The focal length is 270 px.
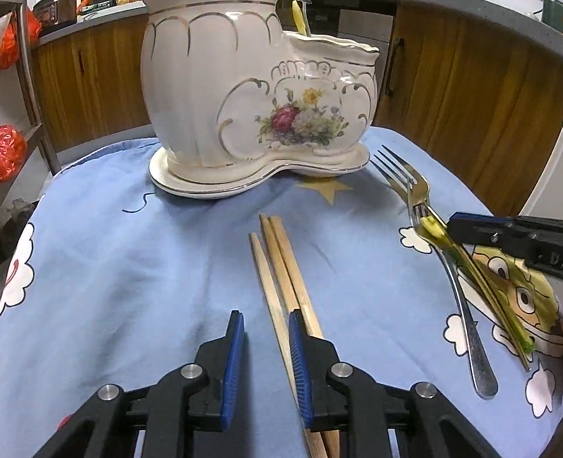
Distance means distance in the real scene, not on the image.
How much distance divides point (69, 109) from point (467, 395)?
1.689 meters

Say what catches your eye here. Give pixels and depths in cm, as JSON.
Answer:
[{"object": "blue printed tablecloth", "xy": [112, 274], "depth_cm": 13.0}]

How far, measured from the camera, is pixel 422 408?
5.5 cm

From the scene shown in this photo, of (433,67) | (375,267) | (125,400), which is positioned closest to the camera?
(125,400)

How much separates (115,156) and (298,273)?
20.4 centimetres

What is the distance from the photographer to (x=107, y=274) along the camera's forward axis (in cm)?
13.0

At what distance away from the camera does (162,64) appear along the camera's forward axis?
11.7 cm

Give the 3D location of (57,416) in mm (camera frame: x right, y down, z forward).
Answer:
(-99, 81, 68)

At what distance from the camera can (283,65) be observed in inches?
5.56

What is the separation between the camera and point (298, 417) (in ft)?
0.308

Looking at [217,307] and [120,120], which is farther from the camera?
[120,120]

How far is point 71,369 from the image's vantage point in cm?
8.7

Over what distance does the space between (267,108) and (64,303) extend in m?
0.162

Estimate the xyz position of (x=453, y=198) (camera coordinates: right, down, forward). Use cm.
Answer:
(17.7, -3.5, 24.1)

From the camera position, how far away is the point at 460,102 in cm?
39.7

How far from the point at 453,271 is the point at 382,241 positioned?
0.058 metres

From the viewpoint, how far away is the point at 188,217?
17.3cm

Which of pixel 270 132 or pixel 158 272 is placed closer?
pixel 158 272
